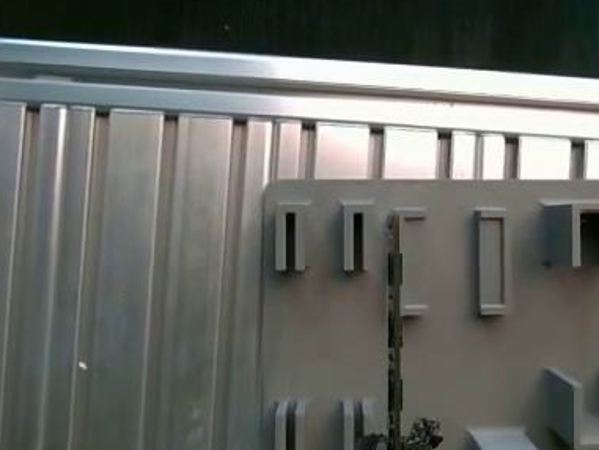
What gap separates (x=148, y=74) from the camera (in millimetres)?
359

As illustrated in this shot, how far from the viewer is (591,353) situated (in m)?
0.344

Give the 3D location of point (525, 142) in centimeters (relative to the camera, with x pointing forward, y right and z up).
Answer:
(34.9, 13.1, 4.8)

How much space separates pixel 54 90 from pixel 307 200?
15.6cm

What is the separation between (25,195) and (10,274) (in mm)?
45

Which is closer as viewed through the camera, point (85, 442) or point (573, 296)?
point (573, 296)

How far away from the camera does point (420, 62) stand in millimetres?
1099

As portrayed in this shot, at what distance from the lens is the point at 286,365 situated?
0.353 metres

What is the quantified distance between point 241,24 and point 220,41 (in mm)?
48

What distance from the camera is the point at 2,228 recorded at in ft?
1.194

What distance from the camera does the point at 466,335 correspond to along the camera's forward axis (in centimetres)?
34.7

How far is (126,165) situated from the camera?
0.361m

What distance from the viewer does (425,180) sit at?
347mm

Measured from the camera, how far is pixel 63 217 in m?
0.363

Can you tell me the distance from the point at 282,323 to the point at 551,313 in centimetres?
15.2

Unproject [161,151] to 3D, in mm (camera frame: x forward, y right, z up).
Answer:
(360, -78, 42)

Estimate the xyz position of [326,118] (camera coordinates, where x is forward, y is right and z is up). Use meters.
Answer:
(0.354, 0.016, 0.061)

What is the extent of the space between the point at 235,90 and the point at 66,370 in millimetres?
185

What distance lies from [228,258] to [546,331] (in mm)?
184
